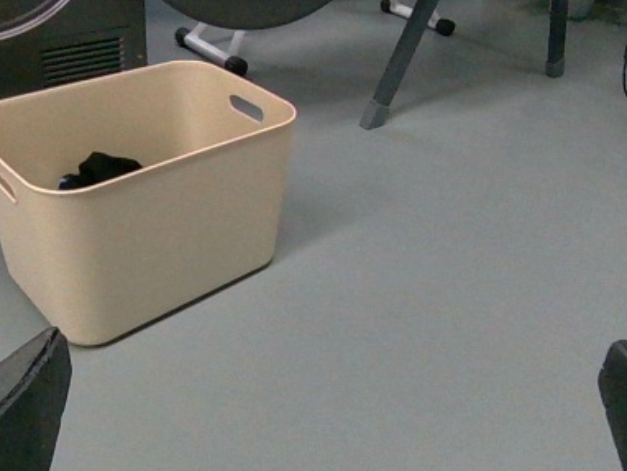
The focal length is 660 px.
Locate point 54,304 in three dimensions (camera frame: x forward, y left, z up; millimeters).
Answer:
(804, 325, -87)

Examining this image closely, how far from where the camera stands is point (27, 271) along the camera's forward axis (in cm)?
83.6

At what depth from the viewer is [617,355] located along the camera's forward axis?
0.329ft

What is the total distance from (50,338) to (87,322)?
0.766 metres

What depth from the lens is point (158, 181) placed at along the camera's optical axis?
76.4 centimetres

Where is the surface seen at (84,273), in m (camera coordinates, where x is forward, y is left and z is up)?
(0.767, 0.274, -0.045)

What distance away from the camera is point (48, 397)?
9.0cm

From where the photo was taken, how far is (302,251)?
3.542 ft

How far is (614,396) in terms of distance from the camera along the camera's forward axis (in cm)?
9.9

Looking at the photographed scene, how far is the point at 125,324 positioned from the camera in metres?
0.850

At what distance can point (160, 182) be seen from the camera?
0.764 metres

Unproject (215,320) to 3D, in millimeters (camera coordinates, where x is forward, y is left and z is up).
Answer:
(913, 138, -120)

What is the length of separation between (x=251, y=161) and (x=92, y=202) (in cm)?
22.9

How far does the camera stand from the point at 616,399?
98mm
